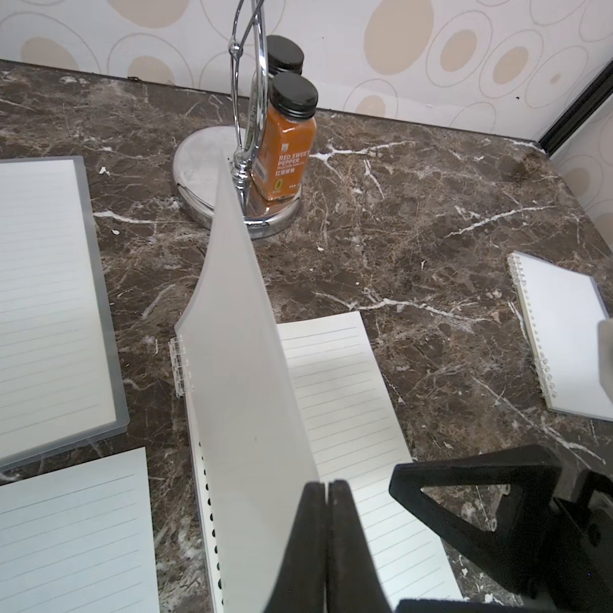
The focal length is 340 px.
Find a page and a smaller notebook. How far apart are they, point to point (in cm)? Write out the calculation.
Page: pixel (43, 543), depth ≈ 21.5 cm
Smaller notebook: pixel (560, 299), depth ≈ 47.7 cm
Offset across the image ≈ 52.9 cm
Depth offset = 47.7 − 21.5 = 26.2 cm
Straight-line distance = √(offset across the image² + depth offset²) = √(52.9² + 26.2²) = 59.0 cm
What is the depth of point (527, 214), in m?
0.562
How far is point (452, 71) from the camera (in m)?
0.567
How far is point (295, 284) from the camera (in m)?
0.362
